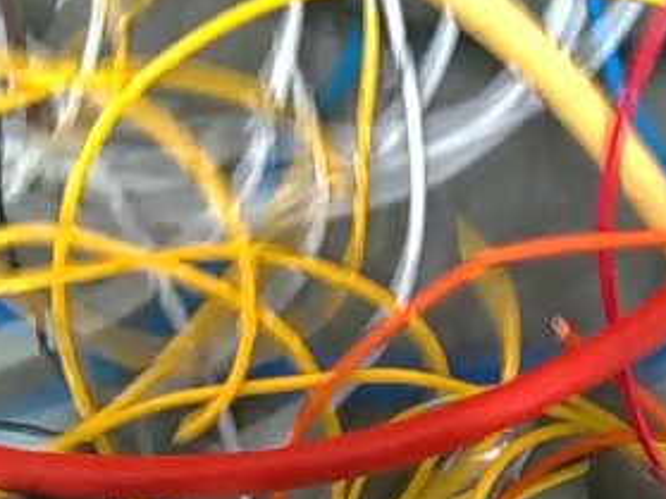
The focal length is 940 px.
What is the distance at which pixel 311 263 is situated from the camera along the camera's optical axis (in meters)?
0.144

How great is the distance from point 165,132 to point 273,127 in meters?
0.016

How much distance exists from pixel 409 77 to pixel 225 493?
0.224ft

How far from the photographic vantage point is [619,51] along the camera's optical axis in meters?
0.141

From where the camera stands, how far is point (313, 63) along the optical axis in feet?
0.474

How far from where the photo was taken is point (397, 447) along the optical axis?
0.108 m

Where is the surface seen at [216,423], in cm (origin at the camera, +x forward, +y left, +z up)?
(14.8, 1.8, -2.8)

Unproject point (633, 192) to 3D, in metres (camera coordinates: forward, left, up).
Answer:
(0.131, -0.042, 0.008)

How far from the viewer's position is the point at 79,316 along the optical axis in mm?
147

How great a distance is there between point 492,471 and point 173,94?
76 mm

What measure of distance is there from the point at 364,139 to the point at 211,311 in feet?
0.115

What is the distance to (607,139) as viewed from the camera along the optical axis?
0.129 m

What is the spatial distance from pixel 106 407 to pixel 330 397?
0.036 meters

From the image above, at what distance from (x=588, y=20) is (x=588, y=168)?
2.2 centimetres

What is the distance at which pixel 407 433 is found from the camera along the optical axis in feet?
0.355

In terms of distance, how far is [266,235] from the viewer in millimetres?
143

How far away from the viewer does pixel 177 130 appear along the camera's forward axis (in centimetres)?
14.5

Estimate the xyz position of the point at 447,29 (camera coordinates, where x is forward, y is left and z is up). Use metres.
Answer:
(0.142, -0.017, 0.032)
